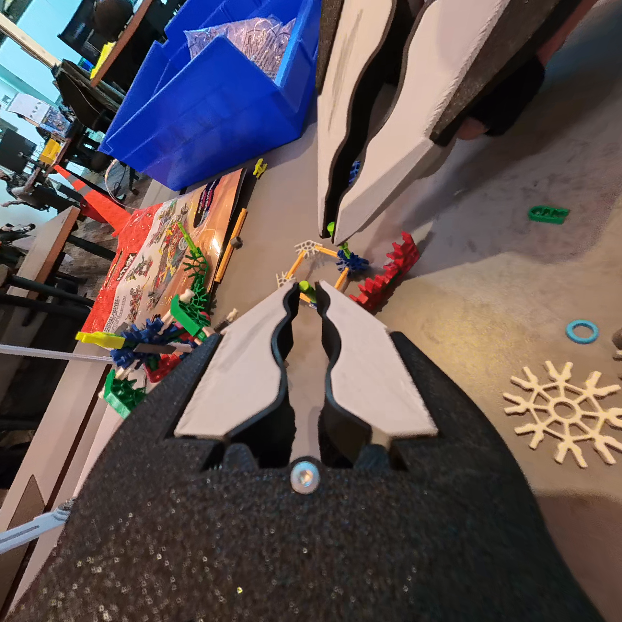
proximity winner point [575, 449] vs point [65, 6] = point [575, 449]
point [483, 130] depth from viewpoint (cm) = 10.9
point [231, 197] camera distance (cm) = 28.3
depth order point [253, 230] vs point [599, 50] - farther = point [253, 230]
